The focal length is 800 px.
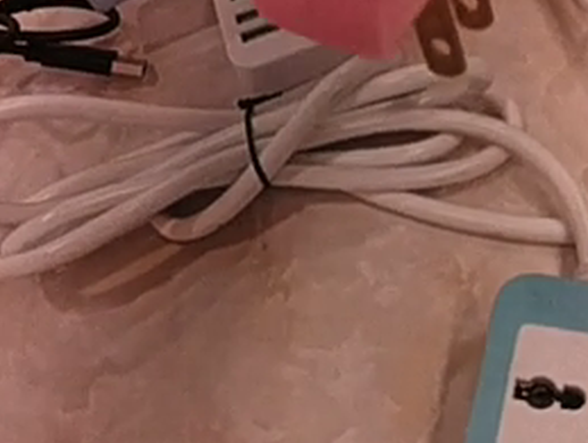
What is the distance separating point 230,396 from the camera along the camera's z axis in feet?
0.756

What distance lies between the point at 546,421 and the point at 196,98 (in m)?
0.173

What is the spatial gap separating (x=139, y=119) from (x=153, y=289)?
0.178 feet

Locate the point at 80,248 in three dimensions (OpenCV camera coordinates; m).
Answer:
(-0.062, 0.008, 0.228)

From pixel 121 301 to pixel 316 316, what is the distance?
0.066m

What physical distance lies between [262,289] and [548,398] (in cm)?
9.8

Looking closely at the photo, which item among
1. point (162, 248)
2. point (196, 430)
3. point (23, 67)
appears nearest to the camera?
point (196, 430)

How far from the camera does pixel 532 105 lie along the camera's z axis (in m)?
0.254

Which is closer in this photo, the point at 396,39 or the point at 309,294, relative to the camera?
the point at 396,39

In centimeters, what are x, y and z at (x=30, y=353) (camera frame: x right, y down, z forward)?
(-8.8, 4.2, 25.5)

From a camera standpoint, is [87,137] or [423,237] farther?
[87,137]

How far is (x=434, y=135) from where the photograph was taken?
0.825ft

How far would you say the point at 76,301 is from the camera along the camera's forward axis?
26.1 cm

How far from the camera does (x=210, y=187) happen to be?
245mm

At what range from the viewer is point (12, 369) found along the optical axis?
25.4 cm

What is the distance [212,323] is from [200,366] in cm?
1.4

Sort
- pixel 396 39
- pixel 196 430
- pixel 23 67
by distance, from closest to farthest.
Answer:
pixel 396 39 → pixel 196 430 → pixel 23 67

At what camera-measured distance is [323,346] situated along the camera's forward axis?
0.231 m

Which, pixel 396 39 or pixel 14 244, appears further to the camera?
pixel 14 244

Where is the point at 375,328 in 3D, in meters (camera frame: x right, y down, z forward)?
(0.023, 0.031, 0.230)

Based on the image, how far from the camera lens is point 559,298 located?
0.623 ft

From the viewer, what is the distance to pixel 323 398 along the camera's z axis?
0.223 metres

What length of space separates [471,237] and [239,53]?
0.094 metres
